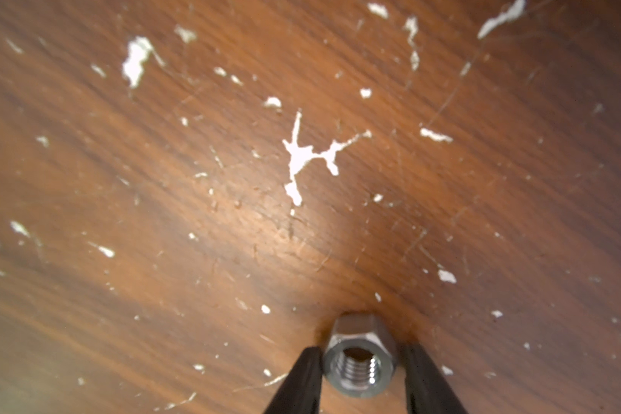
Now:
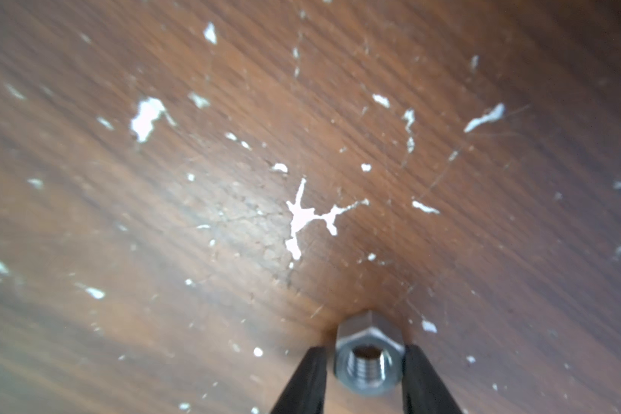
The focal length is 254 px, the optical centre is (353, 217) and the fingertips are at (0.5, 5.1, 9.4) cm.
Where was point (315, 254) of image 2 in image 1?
[317, 198]
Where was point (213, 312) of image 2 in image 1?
[218, 267]
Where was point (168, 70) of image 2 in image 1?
[151, 3]
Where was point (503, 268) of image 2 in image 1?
[532, 203]
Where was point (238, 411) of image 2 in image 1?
[250, 372]
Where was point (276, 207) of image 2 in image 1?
[272, 148]
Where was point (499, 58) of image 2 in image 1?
out of view
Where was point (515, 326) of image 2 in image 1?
[549, 273]
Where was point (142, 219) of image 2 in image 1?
[142, 171]
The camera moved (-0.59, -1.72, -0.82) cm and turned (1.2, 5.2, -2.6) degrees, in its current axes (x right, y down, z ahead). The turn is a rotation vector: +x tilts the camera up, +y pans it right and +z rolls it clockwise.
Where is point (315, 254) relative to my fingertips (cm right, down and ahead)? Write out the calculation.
Same point in image 1: (317, 198)
Lens distortion: small
Corrected for the turn = (317, 198) rotated by (-1.2, -5.2, 2.6) degrees = (294, 201)
Shift in y = 201 − 254 = -53 px
Pixels from centre = 201 − 217 = -16 px
Depth = (focal length × move down − pixels from centre × move ahead) / shift = (254 × (-1.72) − (-16) × (-0.82)) / (-53) = (-436.88 − 13.12) / (-53) = -450 / (-53) = 8.5 cm
Right of the camera = (x − centre x) × depth / focal length = (315 − 353) × 8.5 / 254 = -1.3 cm
Down from the camera = (y − centre y) × depth / focal length = (254 − 217) × 8.5 / 254 = 1.2 cm
From the fingertips = (right, down, depth) − fingertips = (-1.3, 1.2, 8.5) − (0.5, 5.1, 9.4) = (-1.8, -3.9, -0.9) cm
Would the fingertips close on that exact spot? no
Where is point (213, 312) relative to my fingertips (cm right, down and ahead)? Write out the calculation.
Same point in image 1: (218, 267)
Lens distortion: small
Corrected for the turn = (218, 267) rotated by (-1.2, -5.2, 2.6) degrees = (184, 268)
Shift in y = 268 − 312 = -44 px
Pixels from centre = 268 − 217 = 51 px
Depth = (focal length × move down − pixels from centre × move ahead) / shift = (254 × (-1.72) − 51 × (-0.82)) / (-44) = (-436.88 − (-41.82)) / (-44) = -395.06 / (-44) = 9.0 cm
Right of the camera ≈ -5.0 cm
Down from the camera ≈ 3.1 cm
From the fingertips = (right, down, depth) − fingertips = (-5.0, 3.1, 9.0) − (0.5, 5.1, 9.4) = (-5.5, -2.0, -0.4) cm
Would the fingertips close on that exact spot? no
